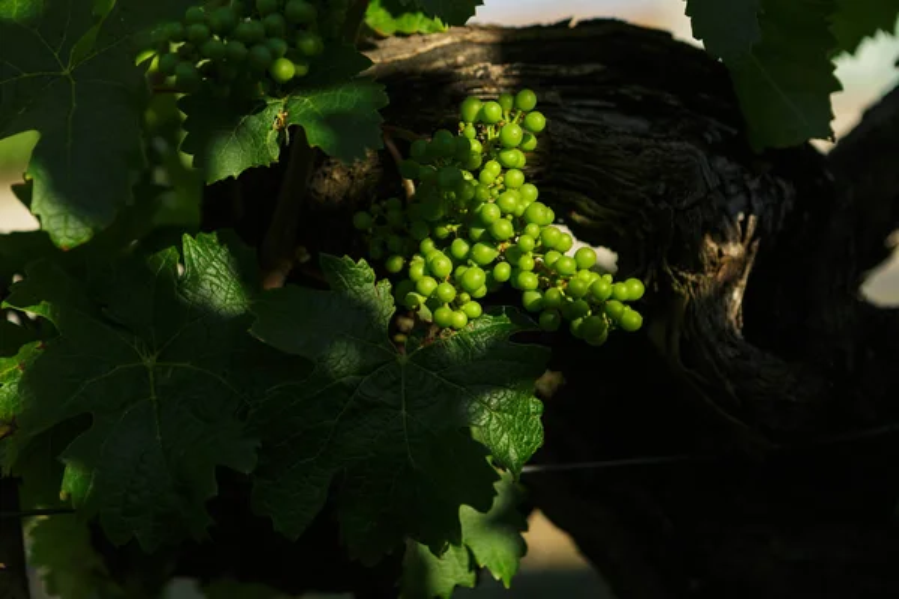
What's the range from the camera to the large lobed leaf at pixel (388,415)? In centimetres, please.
I'd estimate 67.4 cm.
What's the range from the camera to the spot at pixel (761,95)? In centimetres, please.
I'd estimate 79.4 cm.
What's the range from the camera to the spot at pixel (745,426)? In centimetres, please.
I'd estimate 83.1 cm.
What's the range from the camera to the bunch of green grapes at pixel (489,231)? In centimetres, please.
I'd estimate 67.6 cm.
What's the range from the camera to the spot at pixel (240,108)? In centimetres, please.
I'd estimate 67.0 cm.
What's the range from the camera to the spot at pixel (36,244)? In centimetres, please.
I'd estimate 81.9 cm.
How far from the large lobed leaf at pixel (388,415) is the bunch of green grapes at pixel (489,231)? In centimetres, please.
8.6 cm
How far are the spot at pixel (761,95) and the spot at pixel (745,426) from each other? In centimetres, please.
Just about 16.7 cm.
